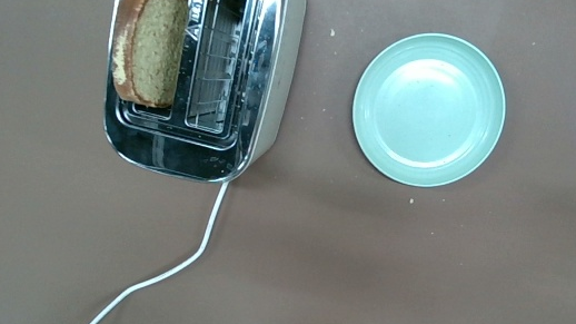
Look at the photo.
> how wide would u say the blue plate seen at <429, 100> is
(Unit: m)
Around 0.198 m across.
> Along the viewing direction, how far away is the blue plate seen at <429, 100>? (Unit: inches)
Close to 22.6 in.
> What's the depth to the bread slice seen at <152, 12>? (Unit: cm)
Maybe 36.6 cm.
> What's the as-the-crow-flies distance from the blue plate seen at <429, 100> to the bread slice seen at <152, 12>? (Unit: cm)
approx 35.4 cm
